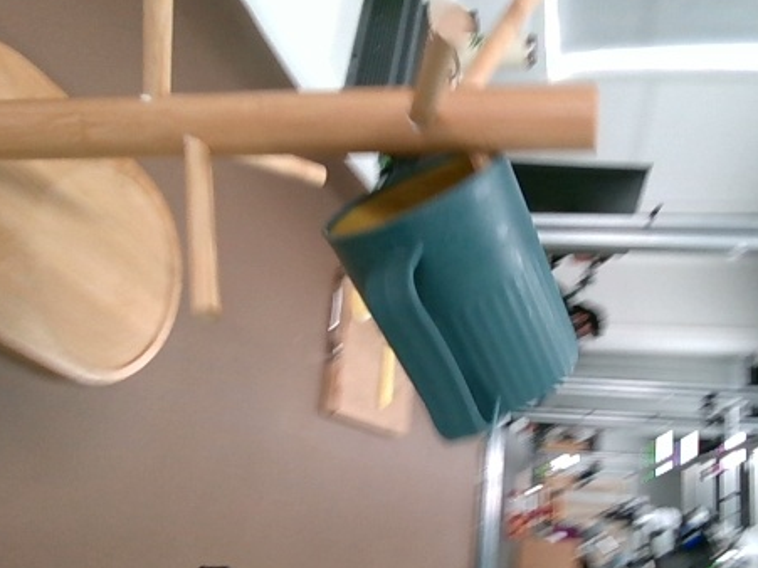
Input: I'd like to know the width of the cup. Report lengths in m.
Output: About 0.065 m across.
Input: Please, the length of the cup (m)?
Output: 0.098 m or so.
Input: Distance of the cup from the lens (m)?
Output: About 0.213 m from the camera.
